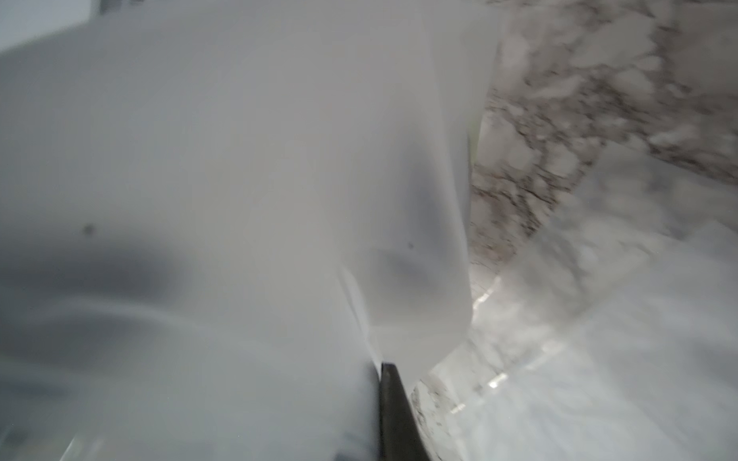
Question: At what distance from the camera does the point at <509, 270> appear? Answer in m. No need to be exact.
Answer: roughly 0.25 m

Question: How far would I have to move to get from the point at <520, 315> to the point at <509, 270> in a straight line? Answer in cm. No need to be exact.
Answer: roughly 4 cm

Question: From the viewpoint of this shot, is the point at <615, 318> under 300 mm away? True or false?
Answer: true

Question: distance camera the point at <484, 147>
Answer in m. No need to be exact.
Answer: roughly 0.30 m

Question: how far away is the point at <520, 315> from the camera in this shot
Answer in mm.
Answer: roughly 231 mm

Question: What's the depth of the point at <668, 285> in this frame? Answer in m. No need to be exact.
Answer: roughly 0.16 m

